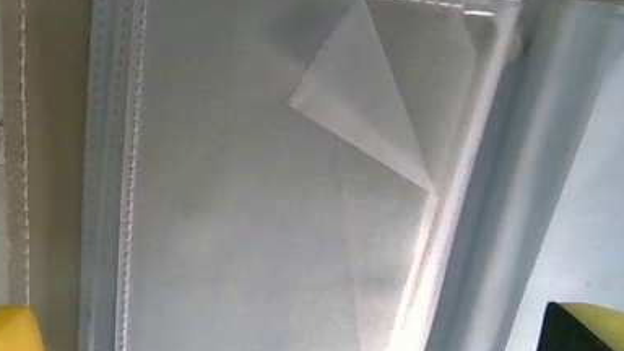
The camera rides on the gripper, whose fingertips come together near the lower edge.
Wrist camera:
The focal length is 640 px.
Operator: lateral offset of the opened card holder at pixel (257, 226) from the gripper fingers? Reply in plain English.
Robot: For the fingers to line up with the opened card holder at pixel (257, 226), the hand should shift 0.6 cm left.
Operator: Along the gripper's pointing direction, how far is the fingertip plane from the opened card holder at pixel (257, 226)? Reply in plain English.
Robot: The fingertips would come level with the opened card holder at pixel (257, 226) after a forward move of 2.2 cm.
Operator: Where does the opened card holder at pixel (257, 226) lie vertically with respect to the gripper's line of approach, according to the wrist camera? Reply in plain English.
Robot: In the tool frame, the up-or-down offset from the tool line to the opened card holder at pixel (257, 226) is 0.3 cm up.
